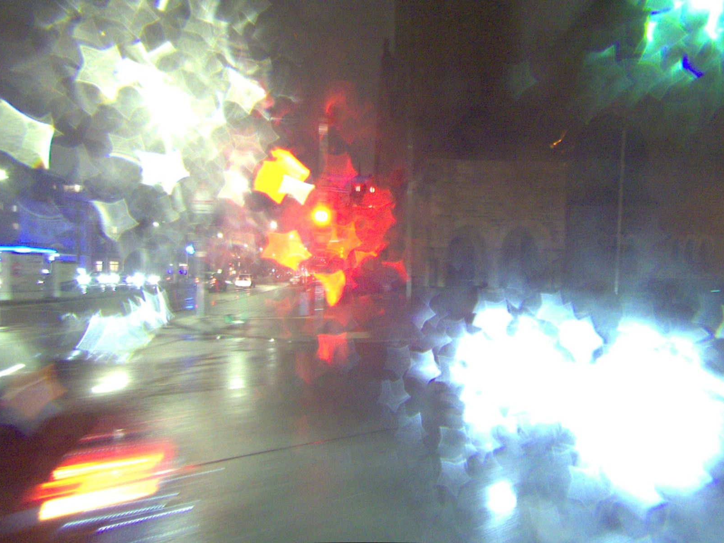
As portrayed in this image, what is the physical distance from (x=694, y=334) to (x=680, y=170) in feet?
108

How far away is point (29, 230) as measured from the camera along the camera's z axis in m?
77.1

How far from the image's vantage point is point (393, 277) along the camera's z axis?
81.9 feet

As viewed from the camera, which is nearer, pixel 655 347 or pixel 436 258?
pixel 655 347

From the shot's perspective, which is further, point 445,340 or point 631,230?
point 631,230

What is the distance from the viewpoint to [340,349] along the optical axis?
912cm

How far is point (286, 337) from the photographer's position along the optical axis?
1103cm

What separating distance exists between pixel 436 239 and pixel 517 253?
8418 mm

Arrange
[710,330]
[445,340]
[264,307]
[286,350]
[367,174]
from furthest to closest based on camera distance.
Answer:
[264,307] → [367,174] → [445,340] → [286,350] → [710,330]

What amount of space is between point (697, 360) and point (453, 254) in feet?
82.9

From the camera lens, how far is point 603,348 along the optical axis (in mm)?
3826

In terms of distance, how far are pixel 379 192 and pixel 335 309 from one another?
29.0m

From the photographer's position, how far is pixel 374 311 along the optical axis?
51.7 ft

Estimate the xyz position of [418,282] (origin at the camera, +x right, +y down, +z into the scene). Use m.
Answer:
(3.46, 0.62, 27.13)

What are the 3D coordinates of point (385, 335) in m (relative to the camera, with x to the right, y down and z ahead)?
(0.58, 1.54, 11.06)

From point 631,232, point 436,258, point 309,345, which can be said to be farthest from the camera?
point 631,232

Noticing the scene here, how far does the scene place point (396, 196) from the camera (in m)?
29.7

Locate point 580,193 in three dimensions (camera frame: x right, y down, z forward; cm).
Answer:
(1483, -508, 3011)

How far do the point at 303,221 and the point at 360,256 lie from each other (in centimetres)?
2446

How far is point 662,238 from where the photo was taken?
3015 cm

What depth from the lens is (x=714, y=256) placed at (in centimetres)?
3047

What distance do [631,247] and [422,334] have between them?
1010 inches

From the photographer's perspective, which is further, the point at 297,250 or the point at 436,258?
the point at 297,250
